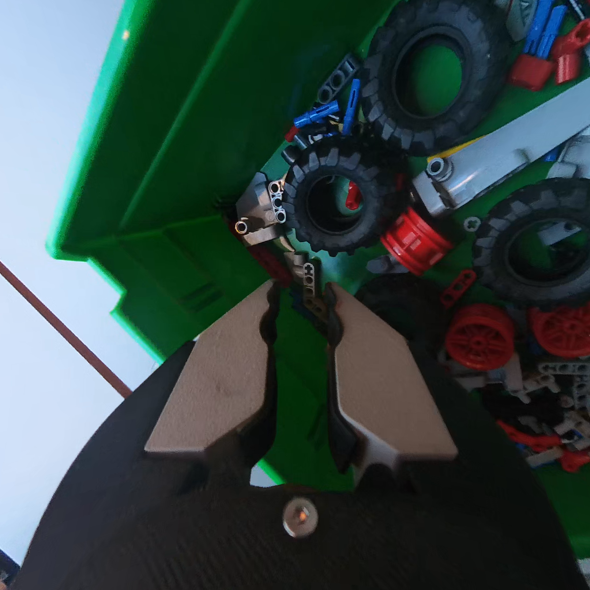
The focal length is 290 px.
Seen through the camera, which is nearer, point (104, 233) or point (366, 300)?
point (104, 233)

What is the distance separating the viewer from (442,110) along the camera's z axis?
0.408 feet

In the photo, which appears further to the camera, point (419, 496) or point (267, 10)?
point (267, 10)

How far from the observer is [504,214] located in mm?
124

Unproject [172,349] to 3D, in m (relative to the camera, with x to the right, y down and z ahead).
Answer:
(-0.052, 0.024, 0.126)

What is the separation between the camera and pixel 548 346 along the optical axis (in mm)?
141

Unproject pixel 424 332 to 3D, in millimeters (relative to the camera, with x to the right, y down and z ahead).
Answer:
(68, 21, 151)

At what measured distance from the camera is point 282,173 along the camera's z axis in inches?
6.90

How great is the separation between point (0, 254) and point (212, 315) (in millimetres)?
297

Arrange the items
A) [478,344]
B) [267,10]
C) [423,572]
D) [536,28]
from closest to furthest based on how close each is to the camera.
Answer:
[423,572] → [267,10] → [536,28] → [478,344]

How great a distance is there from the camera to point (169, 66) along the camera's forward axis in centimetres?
9.1

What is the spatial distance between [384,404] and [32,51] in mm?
300

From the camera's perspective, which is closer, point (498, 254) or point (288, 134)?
point (498, 254)

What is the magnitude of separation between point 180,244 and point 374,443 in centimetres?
13.9

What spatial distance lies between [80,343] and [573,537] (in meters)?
0.42

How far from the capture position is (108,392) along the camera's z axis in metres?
0.34

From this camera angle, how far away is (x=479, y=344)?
15.1cm

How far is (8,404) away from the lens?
0.44m

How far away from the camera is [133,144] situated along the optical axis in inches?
4.10

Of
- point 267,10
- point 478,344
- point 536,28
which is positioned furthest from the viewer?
point 478,344

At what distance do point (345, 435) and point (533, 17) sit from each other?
168 millimetres

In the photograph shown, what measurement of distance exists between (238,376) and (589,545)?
0.701 feet

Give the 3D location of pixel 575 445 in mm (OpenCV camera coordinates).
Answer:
(166, 90, 164)
